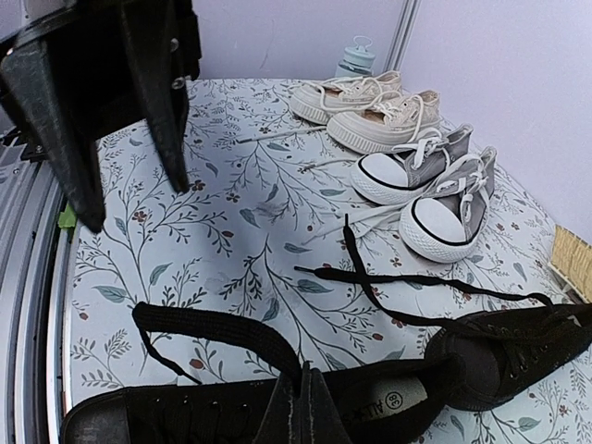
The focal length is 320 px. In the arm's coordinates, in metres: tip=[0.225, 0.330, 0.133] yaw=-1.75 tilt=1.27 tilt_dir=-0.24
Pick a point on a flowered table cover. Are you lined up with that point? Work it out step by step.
Flowered table cover: pixel (220, 245)
Spot straight below the gripper: (270, 434)
Error right in the image ≈ -0.054 m
Error up in the image ≈ 0.164 m
Image right, in the arm's axes = (cos(yaw), sin(yaw)) = (cos(-1.75), sin(-1.75)) = (-0.178, -0.984)
Image up, in the arm's axes = (-sin(yaw), cos(yaw)) = (0.984, -0.178)
Move = error right · image right + error up · image up = -0.054 · (-0.178, -0.984) + 0.164 · (0.984, -0.178) = (0.171, 0.024) m
Goal = tip + move = (0.225, 0.330) + (0.171, 0.024) = (0.396, 0.354) m
Distance to move = √(0.171² + 0.024²) = 0.173 m
Lined up (within 0.02 m)? 0.173 ≥ 0.02, so no
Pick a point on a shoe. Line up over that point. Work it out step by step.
Shoe: pixel (393, 122)
Spot straight below the gripper: (270, 434)
Error right in the image ≈ 0.164 m
Error up in the image ≈ 0.398 m
Image right, in the arm's axes = (cos(yaw), sin(yaw)) = (cos(-1.75), sin(-1.75)) = (-0.178, -0.984)
Image up, in the arm's axes = (-sin(yaw), cos(yaw)) = (0.984, -0.178)
Move = error right · image right + error up · image up = 0.164 · (-0.178, -0.984) + 0.398 · (0.984, -0.178) = (0.362, -0.232) m
Goal = tip + move = (0.225, 0.330) + (0.362, -0.232) = (0.587, 0.098) m
Distance to move = √(0.362² + (-0.232)²) = 0.430 m
Lined up before moving (within 0.02 m)? 0.430 ≥ 0.02, so no
